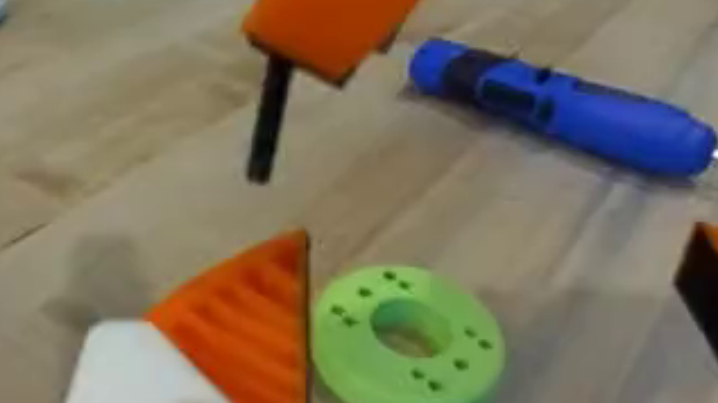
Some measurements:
- Figure out whether the spot at 463,379 or the spot at 386,261 is nearer the camera.
- The spot at 463,379
- closer to camera: the spot at 304,216 or the spot at 198,367?
- The spot at 198,367
- Which is more close to camera, the spot at 28,19 or the spot at 653,16?
- The spot at 28,19
- what is distance between the spot at 168,236 and the spot at 386,261
Report lengths in centimeters.
- ~11.6 cm
- Determine the distance from the spot at 28,19 to the spot at 653,16. Report lengths in centimeters.
- ~55.6 cm
- How far into the scene is the spot at 168,236, counting from the camera, in centimeters?
- ~42.8 cm
